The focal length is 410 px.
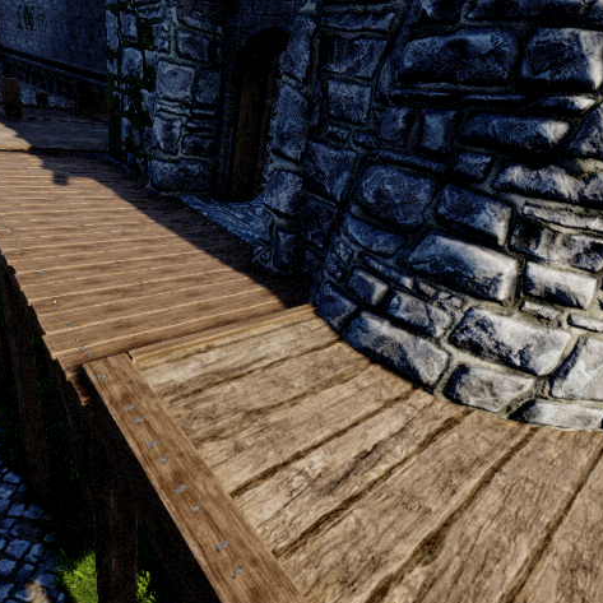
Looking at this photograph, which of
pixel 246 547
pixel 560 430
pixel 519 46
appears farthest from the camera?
pixel 560 430

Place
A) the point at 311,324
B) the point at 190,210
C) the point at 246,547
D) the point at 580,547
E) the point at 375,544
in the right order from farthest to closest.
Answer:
the point at 190,210
the point at 311,324
the point at 580,547
the point at 375,544
the point at 246,547

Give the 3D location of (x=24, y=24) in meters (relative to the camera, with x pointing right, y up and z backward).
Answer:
(-11.45, 11.44, -16.38)

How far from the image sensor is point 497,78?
118 inches

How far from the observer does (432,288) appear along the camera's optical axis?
347cm

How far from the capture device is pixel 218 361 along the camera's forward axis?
10.7ft

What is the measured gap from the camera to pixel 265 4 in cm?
597

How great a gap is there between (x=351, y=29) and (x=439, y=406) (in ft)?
12.1

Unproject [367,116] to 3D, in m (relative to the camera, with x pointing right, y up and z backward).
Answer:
(0.66, 1.87, -4.11)

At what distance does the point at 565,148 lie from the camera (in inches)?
111

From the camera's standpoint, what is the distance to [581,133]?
2722mm

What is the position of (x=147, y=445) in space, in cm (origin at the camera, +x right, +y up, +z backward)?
(-90, -83, -235)

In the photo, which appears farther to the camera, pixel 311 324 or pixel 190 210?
pixel 190 210

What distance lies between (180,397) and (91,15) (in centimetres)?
1502

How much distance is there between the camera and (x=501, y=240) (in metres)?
3.14

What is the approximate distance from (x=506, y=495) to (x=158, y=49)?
7465 millimetres

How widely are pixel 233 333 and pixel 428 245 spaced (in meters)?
1.86

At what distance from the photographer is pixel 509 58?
114 inches

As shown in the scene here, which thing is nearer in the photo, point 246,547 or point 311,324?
point 246,547

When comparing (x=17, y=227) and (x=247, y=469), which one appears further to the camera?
(x=17, y=227)

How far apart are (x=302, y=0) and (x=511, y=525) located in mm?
5110

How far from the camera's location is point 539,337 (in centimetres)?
310

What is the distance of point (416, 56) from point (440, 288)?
1.96m
